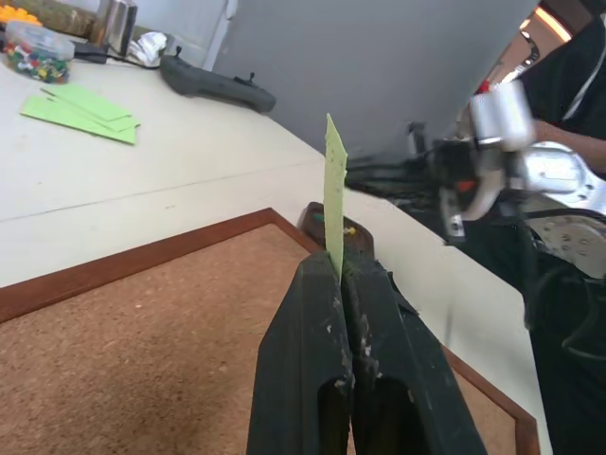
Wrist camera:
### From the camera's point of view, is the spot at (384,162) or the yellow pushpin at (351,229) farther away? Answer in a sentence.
Of the yellow pushpin at (351,229) and the spot at (384,162), the more remote from the camera is the yellow pushpin at (351,229).

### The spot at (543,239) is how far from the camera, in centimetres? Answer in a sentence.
The distance between the lens and the spot at (543,239) is 33 cm.

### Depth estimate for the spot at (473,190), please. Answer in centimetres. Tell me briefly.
The spot at (473,190) is at a depth of 28 cm.

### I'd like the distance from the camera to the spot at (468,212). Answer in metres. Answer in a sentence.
The spot at (468,212) lies at roughly 0.29 m from the camera.

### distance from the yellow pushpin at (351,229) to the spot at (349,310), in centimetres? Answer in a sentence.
A string stretched from the yellow pushpin at (351,229) to the spot at (349,310) would measure 39 cm.

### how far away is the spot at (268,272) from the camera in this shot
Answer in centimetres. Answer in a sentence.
The z-distance from the camera to the spot at (268,272) is 30 cm.

